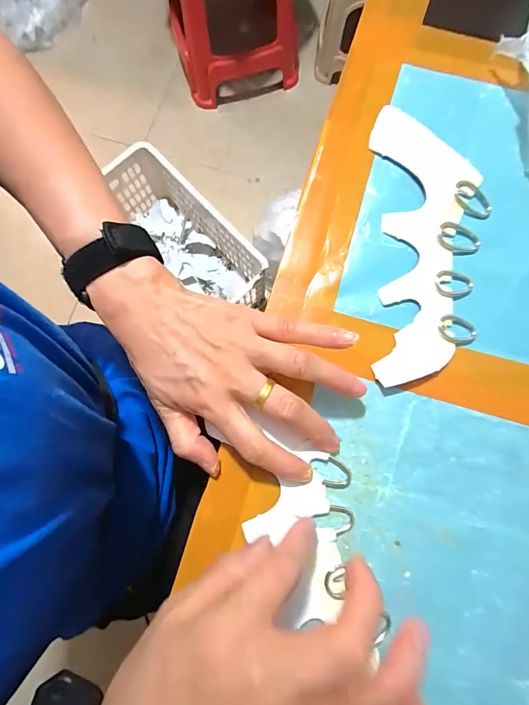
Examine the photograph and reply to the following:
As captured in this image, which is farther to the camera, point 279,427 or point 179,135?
point 179,135

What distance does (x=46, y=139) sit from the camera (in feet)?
0.774

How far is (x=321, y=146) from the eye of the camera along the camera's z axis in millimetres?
295

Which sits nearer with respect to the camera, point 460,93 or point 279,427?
point 279,427

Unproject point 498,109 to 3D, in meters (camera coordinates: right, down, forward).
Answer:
(0.190, -0.198, 0.299)

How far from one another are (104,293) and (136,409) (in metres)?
0.197

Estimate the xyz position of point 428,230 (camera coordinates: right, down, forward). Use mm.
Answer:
(124, -92, 277)

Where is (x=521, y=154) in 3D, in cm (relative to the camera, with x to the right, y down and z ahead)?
(20.7, -16.0, 29.6)

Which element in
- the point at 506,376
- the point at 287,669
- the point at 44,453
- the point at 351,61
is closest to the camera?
the point at 287,669

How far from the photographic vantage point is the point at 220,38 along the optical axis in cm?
127.7

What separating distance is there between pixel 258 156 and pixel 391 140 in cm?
92.2

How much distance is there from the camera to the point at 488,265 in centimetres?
27.5

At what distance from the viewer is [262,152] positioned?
1096mm

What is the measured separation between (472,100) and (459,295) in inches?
6.64

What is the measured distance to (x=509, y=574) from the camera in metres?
0.237

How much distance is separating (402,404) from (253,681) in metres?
0.179

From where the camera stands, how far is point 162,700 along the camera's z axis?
15.4 cm

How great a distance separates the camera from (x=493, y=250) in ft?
0.908

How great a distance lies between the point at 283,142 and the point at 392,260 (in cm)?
96.0

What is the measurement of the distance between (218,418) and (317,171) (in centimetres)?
20.6

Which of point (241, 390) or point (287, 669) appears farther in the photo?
point (241, 390)

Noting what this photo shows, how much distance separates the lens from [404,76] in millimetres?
306

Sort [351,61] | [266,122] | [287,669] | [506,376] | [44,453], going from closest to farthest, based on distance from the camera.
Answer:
[287,669] → [44,453] → [506,376] → [351,61] → [266,122]
